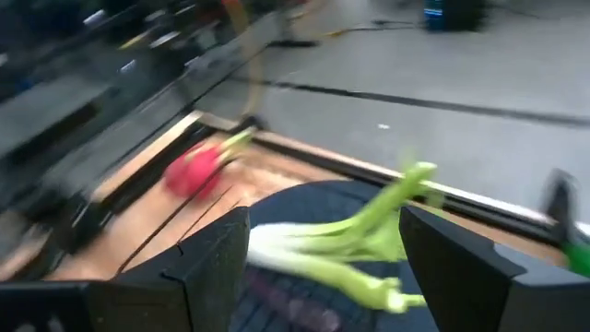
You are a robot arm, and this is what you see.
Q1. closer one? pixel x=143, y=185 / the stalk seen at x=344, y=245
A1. The stalk seen at x=344, y=245, I think.

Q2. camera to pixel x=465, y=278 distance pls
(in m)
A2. Somewhere near 0.071m.

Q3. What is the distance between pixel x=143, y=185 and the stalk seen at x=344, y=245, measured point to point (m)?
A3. 0.514m or so.

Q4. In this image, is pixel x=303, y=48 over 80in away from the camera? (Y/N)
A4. Y

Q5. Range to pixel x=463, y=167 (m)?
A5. 1.510m from the camera.

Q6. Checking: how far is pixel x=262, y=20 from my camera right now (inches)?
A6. Estimated at 155.9in.

